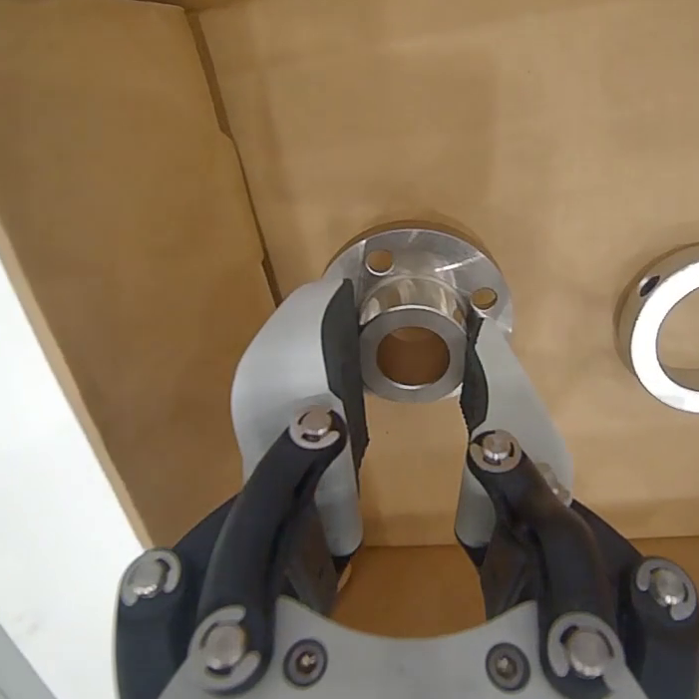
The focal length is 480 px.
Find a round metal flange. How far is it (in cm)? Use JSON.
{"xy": [419, 282], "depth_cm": 12.6}
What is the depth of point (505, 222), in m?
0.14
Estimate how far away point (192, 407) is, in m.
0.13
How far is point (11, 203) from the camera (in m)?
0.09
